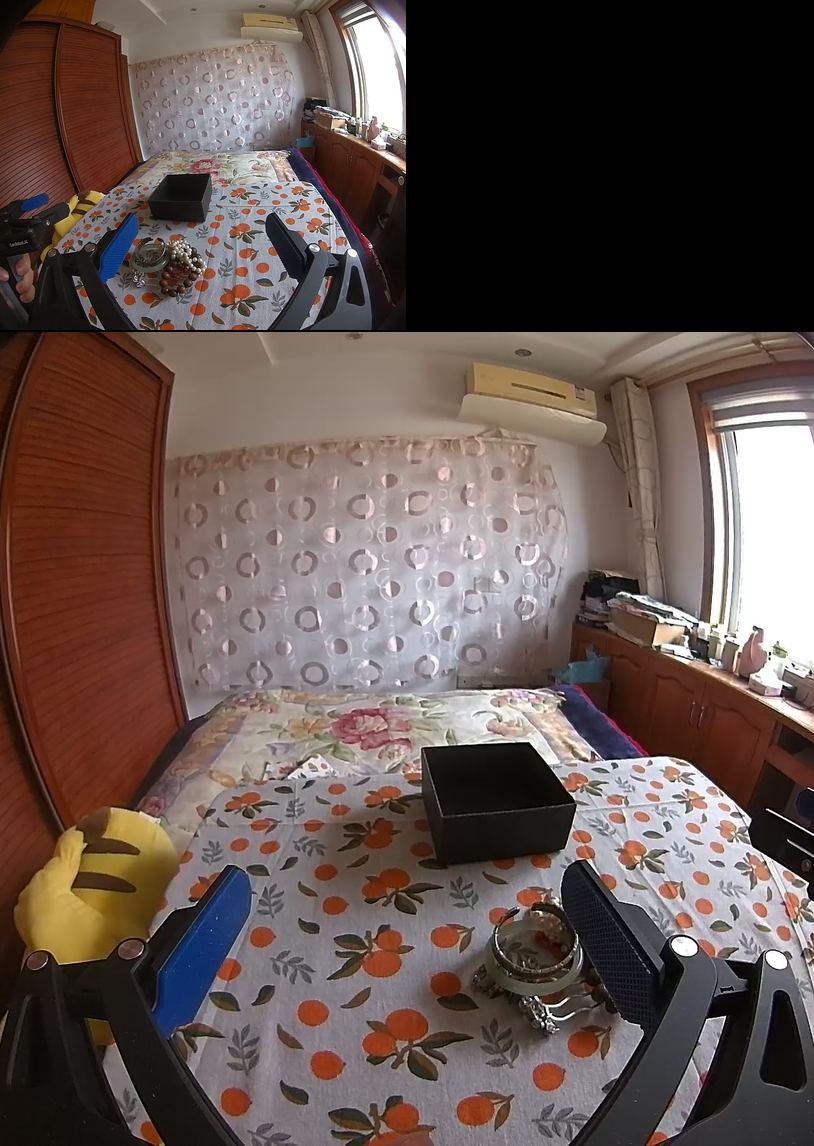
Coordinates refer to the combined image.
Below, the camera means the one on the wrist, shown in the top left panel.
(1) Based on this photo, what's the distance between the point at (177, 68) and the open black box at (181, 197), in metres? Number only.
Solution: 2.10
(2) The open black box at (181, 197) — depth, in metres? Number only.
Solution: 0.43
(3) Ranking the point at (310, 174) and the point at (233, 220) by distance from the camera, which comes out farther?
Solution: point at (310, 174)
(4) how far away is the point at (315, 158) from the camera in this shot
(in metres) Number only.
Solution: 1.57
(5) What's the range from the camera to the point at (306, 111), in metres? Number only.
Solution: 1.71
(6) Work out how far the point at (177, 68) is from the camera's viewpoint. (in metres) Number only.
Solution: 1.85
